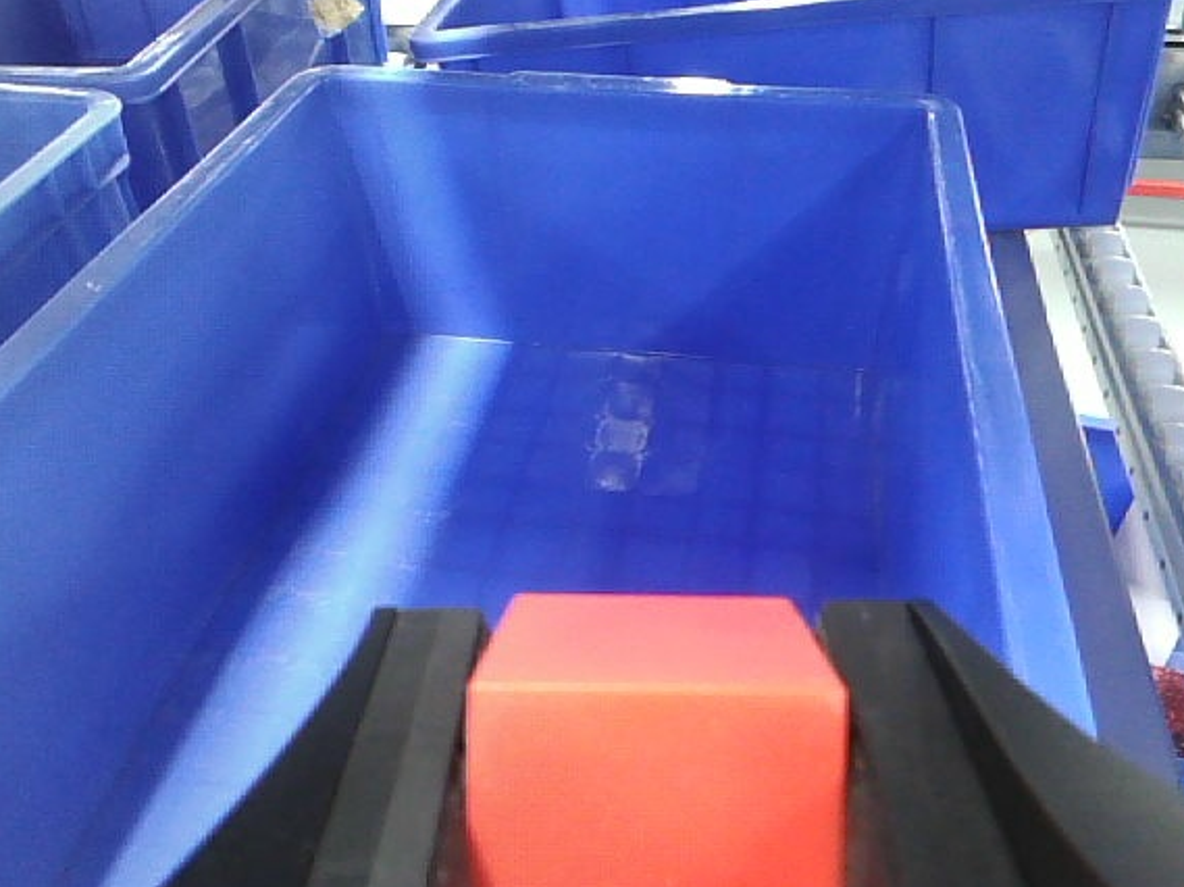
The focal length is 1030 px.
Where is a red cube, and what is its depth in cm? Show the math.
Location: (658, 740)
Opposite edges: (467, 762), (845, 762)
Size in the image = 845 - 467 = 378 px
Real size ~ 3.4 cm
Distance from the camera = focal length * real size / size in the image = 1030 * 3.4 / 378 = 9.3 cm
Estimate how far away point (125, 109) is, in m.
0.574
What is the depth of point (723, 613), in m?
0.111
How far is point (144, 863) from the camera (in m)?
0.394
